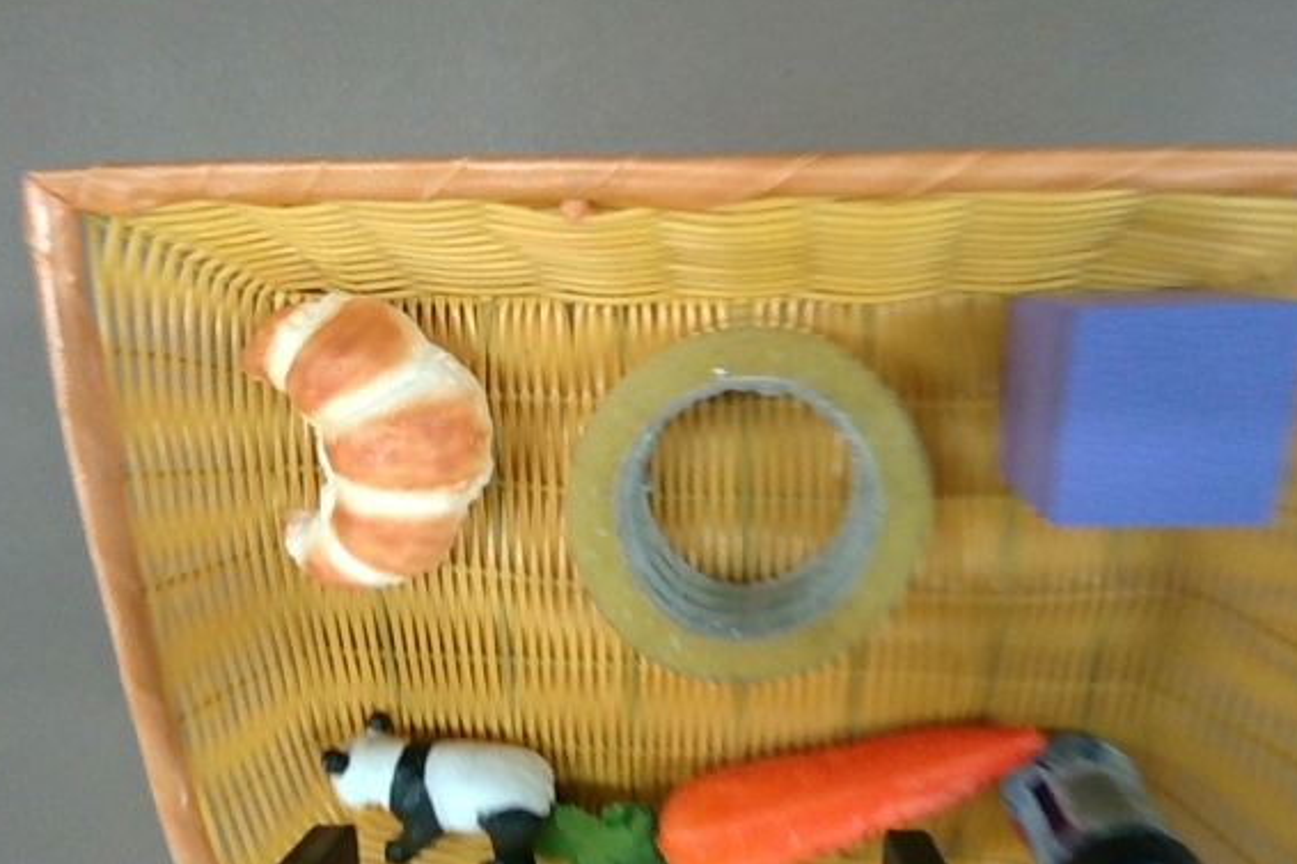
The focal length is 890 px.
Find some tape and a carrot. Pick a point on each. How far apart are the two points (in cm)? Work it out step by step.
Tape: pixel (702, 626), depth ~ 28.5 cm
Carrot: pixel (748, 821), depth ~ 32.2 cm
Gap across the image ~ 7.6 cm
Depth gap = 32.2 - 28.5 = 3.7 cm
Distance = sqrt(gap across the image**2 + depth gap**2) = sqrt(7.6**2 + 3.7**2) = 8.5 cm
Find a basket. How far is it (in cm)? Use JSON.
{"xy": [1236, 652], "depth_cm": 29.6}
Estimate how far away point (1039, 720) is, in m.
0.331
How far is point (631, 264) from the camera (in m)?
0.282
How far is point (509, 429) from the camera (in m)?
0.322
